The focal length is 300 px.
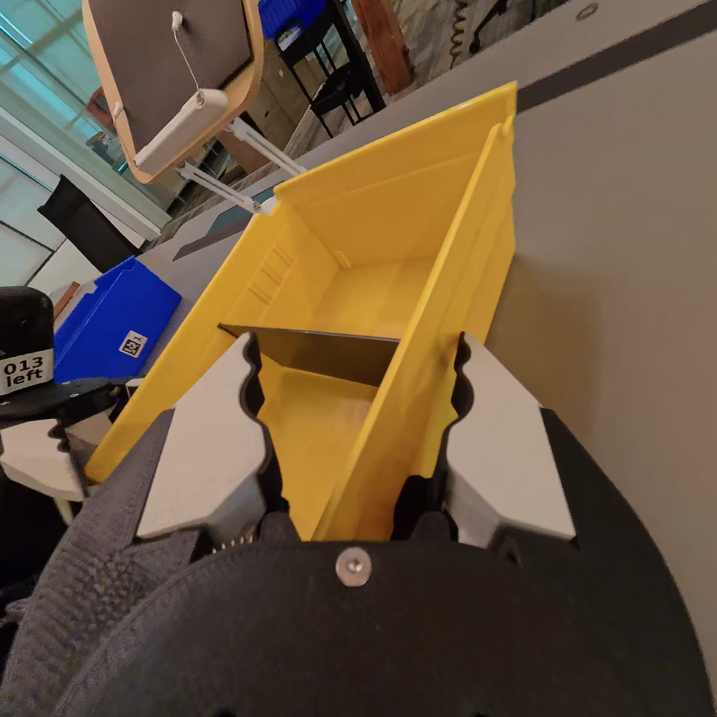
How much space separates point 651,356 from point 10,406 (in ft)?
1.324

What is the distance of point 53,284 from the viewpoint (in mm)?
4054

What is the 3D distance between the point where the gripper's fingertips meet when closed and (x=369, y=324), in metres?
0.115

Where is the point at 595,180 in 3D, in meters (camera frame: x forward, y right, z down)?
(0.221, 0.175, -0.131)

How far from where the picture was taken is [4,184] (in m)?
3.744

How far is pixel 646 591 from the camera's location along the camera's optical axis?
0.164 ft

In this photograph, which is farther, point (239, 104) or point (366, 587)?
point (239, 104)

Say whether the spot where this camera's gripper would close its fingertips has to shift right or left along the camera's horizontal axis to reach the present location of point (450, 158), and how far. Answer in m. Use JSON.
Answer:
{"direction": "right", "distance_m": 0.059}

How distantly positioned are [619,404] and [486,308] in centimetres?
8.3

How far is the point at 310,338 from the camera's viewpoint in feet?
0.641

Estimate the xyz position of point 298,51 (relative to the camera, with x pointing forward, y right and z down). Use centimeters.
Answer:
(160.1, -31.9, -163.5)

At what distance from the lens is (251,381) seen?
9.9 cm

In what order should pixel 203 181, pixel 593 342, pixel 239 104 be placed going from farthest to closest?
pixel 203 181, pixel 239 104, pixel 593 342

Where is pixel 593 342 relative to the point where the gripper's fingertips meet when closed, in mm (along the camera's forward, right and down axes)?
(20, 134, 6)

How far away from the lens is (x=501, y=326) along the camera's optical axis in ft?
0.678

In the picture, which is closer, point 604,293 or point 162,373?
point 604,293

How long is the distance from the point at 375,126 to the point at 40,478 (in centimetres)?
58.0

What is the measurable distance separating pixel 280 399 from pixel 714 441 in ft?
0.882

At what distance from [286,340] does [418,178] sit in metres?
0.150

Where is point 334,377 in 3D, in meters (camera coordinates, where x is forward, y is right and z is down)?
(0.250, -0.020, 0.016)

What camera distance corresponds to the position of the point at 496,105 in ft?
0.528

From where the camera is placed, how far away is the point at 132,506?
0.202ft

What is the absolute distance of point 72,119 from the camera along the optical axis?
407.8 cm

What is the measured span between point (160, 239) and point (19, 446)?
18.801ft

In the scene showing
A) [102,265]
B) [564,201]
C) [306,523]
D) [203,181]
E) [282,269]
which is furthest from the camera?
[102,265]

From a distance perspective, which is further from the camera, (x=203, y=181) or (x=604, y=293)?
(x=203, y=181)

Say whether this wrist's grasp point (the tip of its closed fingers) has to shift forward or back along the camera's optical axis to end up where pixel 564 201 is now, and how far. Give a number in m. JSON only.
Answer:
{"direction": "forward", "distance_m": 0.075}
